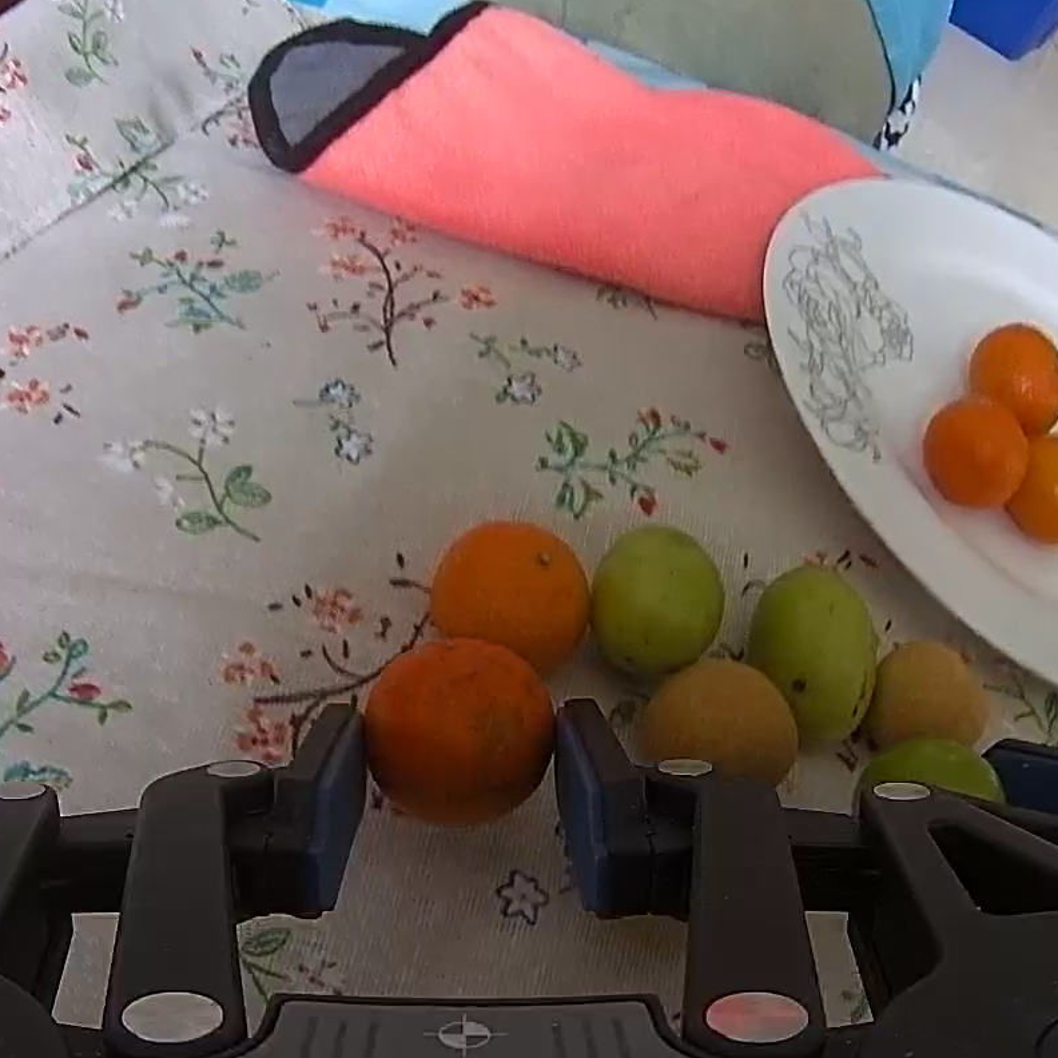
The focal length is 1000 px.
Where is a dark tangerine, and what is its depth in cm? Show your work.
Location: (461, 730)
Endpoints: (456, 637), (456, 826)
Size in pixels = 826 - 637 = 189 px
Real size ~ 2.9 cm
Distance from the camera = focal length * real size / size in pixels = 1000 * 2.9 / 189 = 15.3 cm
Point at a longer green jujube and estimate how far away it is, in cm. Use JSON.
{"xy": [815, 653], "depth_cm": 19.1}
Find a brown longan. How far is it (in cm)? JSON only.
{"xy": [718, 723], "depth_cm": 17.9}
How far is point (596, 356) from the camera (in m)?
0.267
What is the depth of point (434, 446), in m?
0.234
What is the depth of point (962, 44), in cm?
145.8
